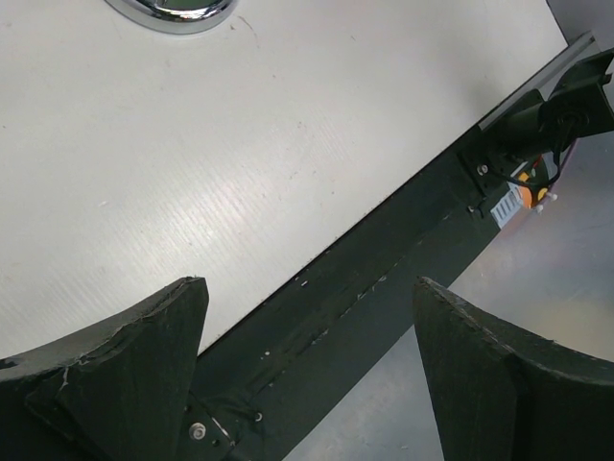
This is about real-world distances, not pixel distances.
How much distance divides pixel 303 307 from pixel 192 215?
0.455 ft

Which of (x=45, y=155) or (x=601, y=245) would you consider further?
(x=601, y=245)

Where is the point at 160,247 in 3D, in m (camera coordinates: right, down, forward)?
(-0.126, 0.015, 0.360)

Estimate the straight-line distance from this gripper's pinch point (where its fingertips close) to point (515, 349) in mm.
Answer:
79

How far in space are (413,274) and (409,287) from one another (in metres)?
0.017

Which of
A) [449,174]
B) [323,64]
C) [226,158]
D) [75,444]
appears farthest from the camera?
[449,174]

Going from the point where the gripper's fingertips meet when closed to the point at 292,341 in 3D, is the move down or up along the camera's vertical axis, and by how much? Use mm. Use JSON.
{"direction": "down", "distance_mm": 88}

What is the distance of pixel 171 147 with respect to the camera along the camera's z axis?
373 mm

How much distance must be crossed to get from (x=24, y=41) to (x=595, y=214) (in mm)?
749

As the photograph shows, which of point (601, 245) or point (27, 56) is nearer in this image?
point (27, 56)

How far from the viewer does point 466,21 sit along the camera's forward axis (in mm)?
556

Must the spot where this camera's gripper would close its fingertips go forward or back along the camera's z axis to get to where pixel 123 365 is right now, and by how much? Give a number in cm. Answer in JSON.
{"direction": "back", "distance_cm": 6.3}

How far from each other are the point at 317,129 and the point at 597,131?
306mm

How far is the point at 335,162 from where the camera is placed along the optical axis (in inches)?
17.49

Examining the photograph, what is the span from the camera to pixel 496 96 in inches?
22.28

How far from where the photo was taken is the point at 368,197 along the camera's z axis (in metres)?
0.457

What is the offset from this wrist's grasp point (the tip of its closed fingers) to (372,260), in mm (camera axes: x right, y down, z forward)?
(71, 13, 303)

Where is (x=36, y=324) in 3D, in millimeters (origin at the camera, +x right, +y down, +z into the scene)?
(-206, 71, 316)

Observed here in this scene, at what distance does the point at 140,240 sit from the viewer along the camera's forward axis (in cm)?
35.4

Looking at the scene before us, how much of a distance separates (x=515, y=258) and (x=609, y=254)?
218 millimetres

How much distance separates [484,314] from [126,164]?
1.082 ft

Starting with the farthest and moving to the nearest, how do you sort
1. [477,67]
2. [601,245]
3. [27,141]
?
[601,245] → [477,67] → [27,141]

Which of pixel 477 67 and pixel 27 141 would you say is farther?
pixel 477 67

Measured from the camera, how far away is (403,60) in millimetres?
500

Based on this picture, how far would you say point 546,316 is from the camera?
0.562m

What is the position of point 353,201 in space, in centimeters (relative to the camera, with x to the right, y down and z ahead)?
(5.0, -3.1, 44.9)

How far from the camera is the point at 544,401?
0.208ft
